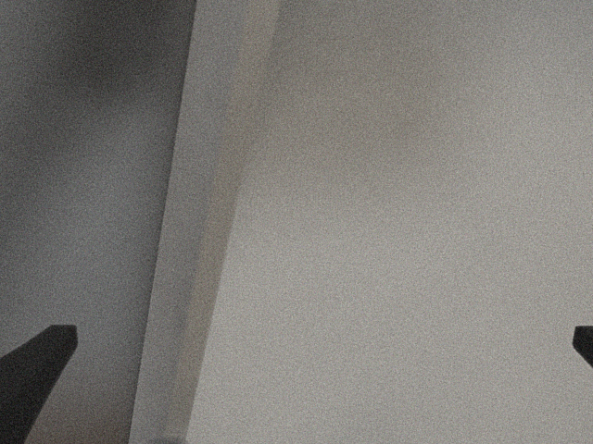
Prompt: What's the length of the vector from pixel x=364, y=396 to the bin at x=411, y=222, in centimetres? Number only.
Response: 6.9

Prompt: Quick one: depth of the bin at x=411, y=222, in centimetres? Number only.
Response: 16.8

Prompt: Which is nearer to us in this shot, pixel x=416, y=132 or pixel x=492, y=329?
Response: pixel x=416, y=132

Prompt: Which is the far one, pixel x=364, y=396 or pixel x=341, y=69?
Response: pixel x=364, y=396

Prompt: how far away is pixel x=46, y=157 from pixel x=32, y=203
I need it in centimetres. Number only.
Response: 1.4

